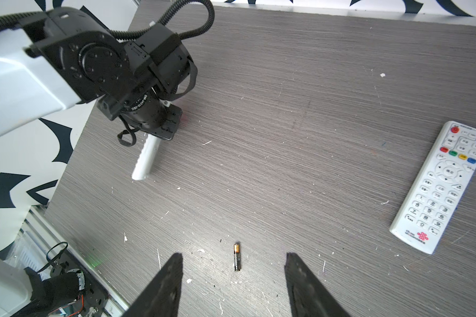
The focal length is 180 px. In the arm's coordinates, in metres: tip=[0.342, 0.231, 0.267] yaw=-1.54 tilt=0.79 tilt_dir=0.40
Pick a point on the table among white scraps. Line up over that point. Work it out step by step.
Table among white scraps: at (200, 250)
Where the gripper would land: (281, 225)
Error right in the picture ≈ -0.165 m
Error up in the picture ≈ -0.050 m
Picture right, in the arm's axes = (cos(yaw), sin(yaw)) = (cos(-1.54), sin(-1.54)) = (0.031, -1.000)
Picture up, in the arm's axes = (-sin(yaw), cos(yaw)) = (1.000, 0.031)
Move = error right × picture right + error up × picture up = -0.165 × (0.031, -1.000) + (-0.050) × (1.000, 0.031) = (-0.055, 0.163) m
New position = tip + move = (0.342, 0.231) + (-0.055, 0.163) = (0.287, 0.394) m
Length of the move = √((-0.055)² + 0.163²) = 0.172 m
Lined up already (within 0.02 m)? 0.172 ≥ 0.02, so no
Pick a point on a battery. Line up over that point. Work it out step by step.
Battery: at (237, 257)
Where the gripper would land: (281, 225)
Error right in the picture ≈ -0.084 m
Error up in the picture ≈ -0.054 m
Picture right, in the arm's axes = (cos(yaw), sin(yaw)) = (cos(-1.54), sin(-1.54)) = (0.031, -1.000)
Picture up, in the arm's axes = (-sin(yaw), cos(yaw)) = (1.000, 0.031)
Move = error right × picture right + error up × picture up = -0.084 × (0.031, -1.000) + (-0.054) × (1.000, 0.031) = (-0.057, 0.082) m
New position = tip + move = (0.342, 0.231) + (-0.057, 0.082) = (0.285, 0.313) m
Length of the move = √((-0.057)² + 0.082²) = 0.100 m
Lined up already (within 0.02 m)? 0.100 ≥ 0.02, so no
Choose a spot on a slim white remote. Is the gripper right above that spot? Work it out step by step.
Slim white remote: at (441, 187)
Where the gripper would land: (281, 225)
Error right in the picture ≈ 0.227 m
Error up in the picture ≈ 0.052 m
Picture right, in the arm's axes = (cos(yaw), sin(yaw)) = (cos(-1.54), sin(-1.54)) = (0.031, -1.000)
Picture up, in the arm's axes = (-sin(yaw), cos(yaw)) = (1.000, 0.031)
Move = error right × picture right + error up × picture up = 0.227 × (0.031, -1.000) + 0.052 × (1.000, 0.031) = (0.059, -0.225) m
New position = tip + move = (0.342, 0.231) + (0.059, -0.225) = (0.401, 0.006) m
Length of the move = √(0.059² + (-0.225)²) = 0.233 m
Lined up (within 0.02 m)? 0.233 ≥ 0.02, so no
